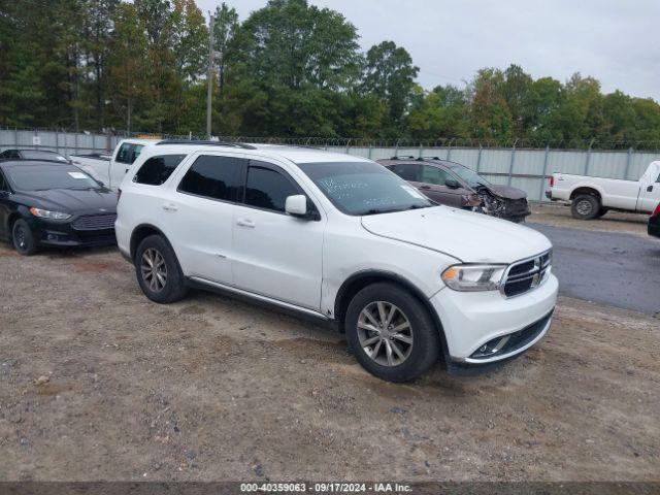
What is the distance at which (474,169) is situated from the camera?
2284 cm

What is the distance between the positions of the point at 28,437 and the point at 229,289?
2.26 metres

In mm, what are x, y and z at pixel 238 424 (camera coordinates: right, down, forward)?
(-610, 1182, 3600)

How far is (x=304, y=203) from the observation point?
448cm

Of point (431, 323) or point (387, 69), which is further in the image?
point (387, 69)

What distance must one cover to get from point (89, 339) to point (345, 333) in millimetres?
2423

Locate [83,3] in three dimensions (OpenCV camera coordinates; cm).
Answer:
(-2209, -2182, 4819)

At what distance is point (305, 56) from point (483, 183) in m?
49.8

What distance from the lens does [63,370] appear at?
14.2 ft

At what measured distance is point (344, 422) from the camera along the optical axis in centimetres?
366

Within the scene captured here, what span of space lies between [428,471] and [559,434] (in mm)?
1062

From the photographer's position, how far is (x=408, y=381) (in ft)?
13.5

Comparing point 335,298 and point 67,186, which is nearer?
point 335,298

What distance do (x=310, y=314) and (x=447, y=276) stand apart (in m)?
1.35

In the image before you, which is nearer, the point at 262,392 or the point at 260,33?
the point at 262,392

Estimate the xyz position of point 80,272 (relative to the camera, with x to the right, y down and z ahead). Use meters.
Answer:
(-3.50, 0.35, 7.56)

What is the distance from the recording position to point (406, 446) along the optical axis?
341cm

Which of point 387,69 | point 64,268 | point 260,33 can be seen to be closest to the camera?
point 64,268

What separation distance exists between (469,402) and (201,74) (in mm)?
51821

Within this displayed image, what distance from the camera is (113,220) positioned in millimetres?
8742

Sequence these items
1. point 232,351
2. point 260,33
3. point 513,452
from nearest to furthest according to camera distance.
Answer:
point 513,452, point 232,351, point 260,33

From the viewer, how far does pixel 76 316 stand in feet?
18.5

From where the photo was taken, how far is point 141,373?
4.29 m
